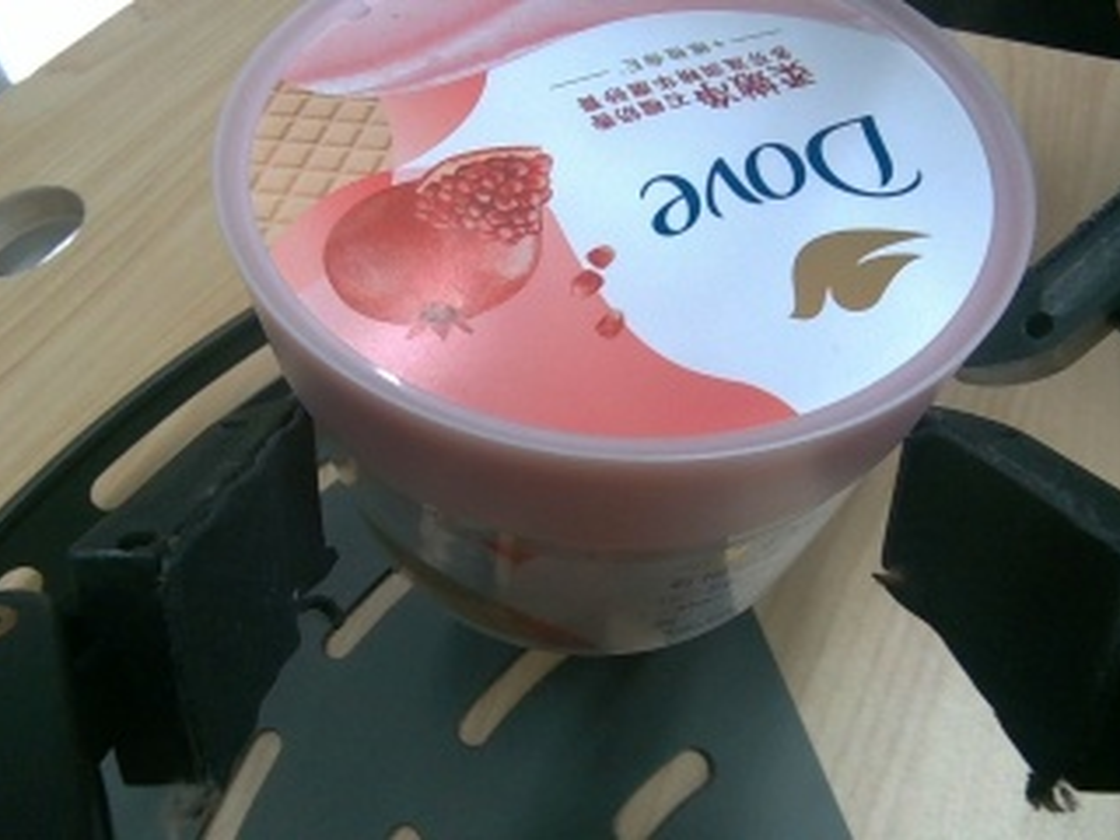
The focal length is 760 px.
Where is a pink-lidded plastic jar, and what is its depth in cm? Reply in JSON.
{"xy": [635, 271], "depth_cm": 7.3}
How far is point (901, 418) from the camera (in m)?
0.069
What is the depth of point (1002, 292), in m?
0.072
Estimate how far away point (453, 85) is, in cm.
8.5
